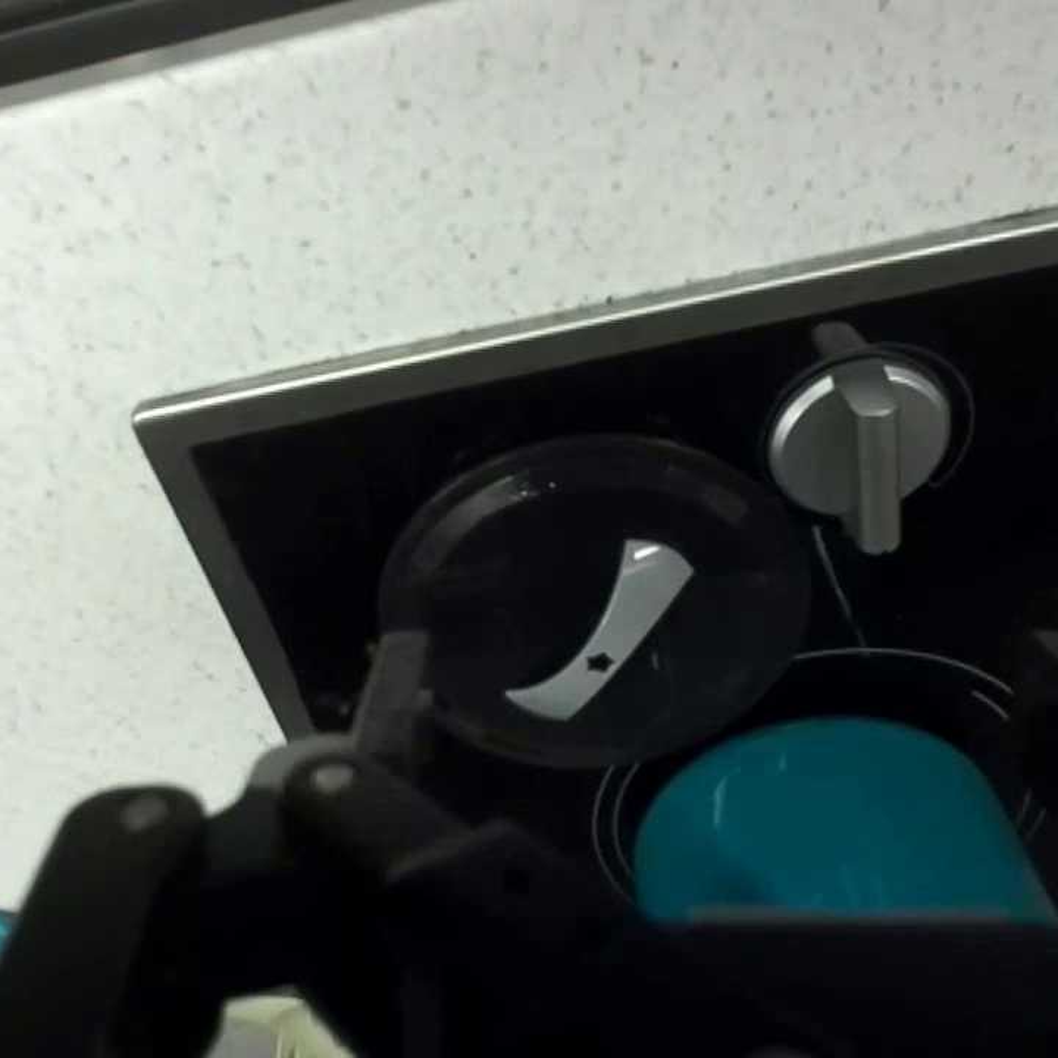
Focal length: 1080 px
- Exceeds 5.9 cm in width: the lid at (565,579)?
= Yes.
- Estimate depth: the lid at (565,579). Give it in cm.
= 27.3
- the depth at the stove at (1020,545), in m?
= 0.275
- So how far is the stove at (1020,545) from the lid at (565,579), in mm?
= 117
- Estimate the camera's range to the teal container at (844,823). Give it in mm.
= 276
